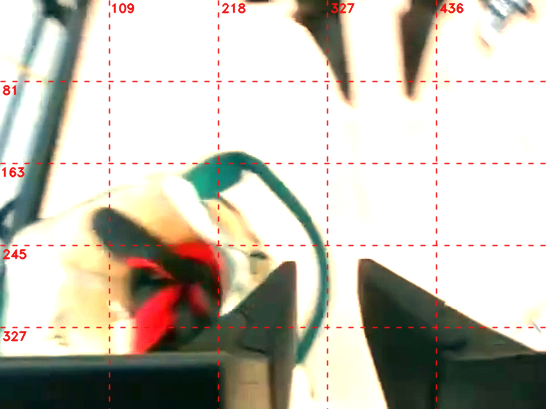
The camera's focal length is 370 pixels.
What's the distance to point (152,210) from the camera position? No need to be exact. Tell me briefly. The depth at point (152,210) is 19 cm.
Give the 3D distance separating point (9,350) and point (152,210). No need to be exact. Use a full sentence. Point (152,210) lies at a distance from point (9,350) of about 10 cm.
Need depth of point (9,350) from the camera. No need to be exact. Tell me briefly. Point (9,350) sits 19 cm from the camera.
